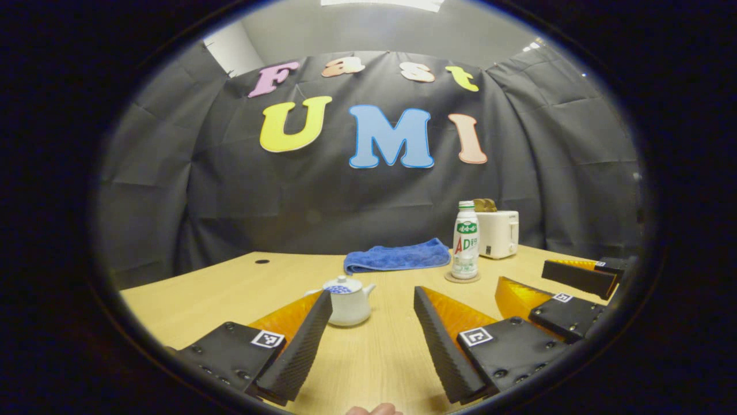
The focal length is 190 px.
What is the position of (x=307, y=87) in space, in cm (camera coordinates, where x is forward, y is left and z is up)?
(71.8, 34.7, 74.4)

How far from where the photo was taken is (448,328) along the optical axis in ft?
0.242

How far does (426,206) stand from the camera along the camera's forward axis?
0.750m

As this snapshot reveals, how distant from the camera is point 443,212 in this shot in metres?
0.752

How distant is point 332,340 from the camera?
0.661ft

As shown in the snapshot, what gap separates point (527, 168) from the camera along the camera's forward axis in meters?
0.657

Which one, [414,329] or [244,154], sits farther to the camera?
[244,154]

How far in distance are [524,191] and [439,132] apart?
53.7 centimetres

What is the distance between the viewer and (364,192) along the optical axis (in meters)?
0.744

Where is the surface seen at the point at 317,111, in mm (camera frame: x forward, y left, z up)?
(719, 258, 533)

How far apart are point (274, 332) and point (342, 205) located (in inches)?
27.20

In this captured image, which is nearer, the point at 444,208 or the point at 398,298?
the point at 398,298

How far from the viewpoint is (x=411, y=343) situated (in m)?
0.191

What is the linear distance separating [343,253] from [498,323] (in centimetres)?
73.7

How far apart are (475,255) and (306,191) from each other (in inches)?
26.46

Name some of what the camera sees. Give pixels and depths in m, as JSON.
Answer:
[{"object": "small round white teapot", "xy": [347, 301], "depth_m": 0.244}, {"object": "folded blue towel", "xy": [397, 257], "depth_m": 0.585}]

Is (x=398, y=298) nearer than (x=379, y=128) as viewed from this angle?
Yes

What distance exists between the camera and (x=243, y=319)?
215 mm
